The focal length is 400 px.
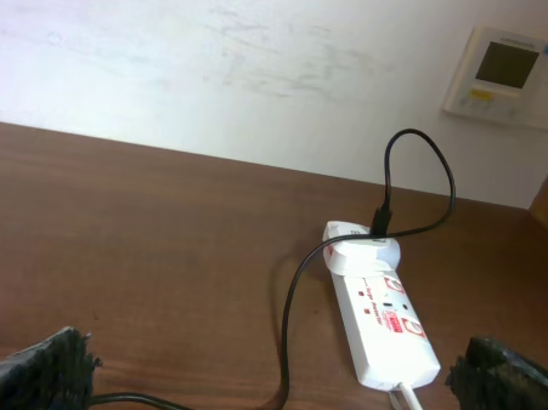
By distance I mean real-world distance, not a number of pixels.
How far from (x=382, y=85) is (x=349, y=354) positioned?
416mm

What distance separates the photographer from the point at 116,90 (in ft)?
1.856

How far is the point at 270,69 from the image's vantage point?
568mm

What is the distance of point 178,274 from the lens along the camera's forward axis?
1.209 ft

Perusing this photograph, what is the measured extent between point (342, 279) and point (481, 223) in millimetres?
364

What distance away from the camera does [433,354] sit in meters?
0.312

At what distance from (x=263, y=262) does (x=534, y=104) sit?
0.525 m

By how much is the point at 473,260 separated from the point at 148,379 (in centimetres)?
42.4

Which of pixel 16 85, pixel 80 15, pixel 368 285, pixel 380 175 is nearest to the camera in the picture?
pixel 368 285

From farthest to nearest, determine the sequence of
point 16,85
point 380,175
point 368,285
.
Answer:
point 380,175, point 16,85, point 368,285

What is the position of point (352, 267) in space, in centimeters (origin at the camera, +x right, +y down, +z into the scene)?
(7.4, 5.9, 36.8)

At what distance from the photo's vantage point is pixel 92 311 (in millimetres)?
310

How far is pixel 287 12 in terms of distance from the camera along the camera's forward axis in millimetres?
534

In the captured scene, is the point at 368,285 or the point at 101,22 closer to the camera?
the point at 368,285

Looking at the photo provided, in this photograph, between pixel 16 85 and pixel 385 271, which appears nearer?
pixel 385 271

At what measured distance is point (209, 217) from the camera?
18.33 inches

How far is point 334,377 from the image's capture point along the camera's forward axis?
30.2 centimetres

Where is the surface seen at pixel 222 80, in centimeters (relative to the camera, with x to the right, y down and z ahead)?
(-7.3, -18.0, 57.0)

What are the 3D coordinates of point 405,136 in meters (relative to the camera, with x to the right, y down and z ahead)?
(0.212, -0.111, 0.634)

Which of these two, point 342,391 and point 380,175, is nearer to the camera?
point 342,391

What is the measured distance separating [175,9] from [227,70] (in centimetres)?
10.3

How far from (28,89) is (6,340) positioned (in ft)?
1.366

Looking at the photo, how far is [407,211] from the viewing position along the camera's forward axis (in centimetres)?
59.5
